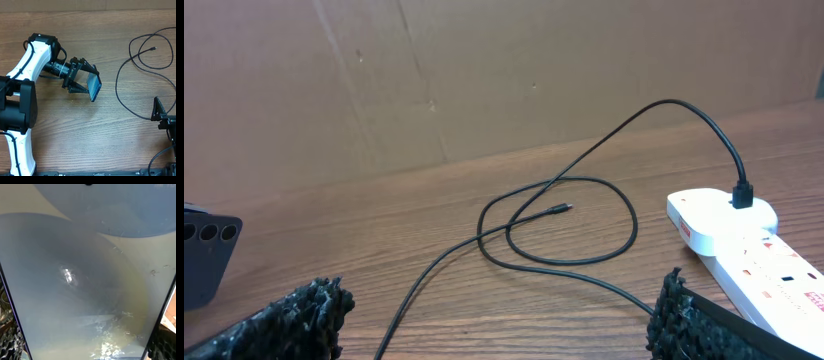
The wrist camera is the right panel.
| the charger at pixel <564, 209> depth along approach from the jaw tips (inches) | 11.6 |
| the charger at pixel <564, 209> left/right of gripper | right |
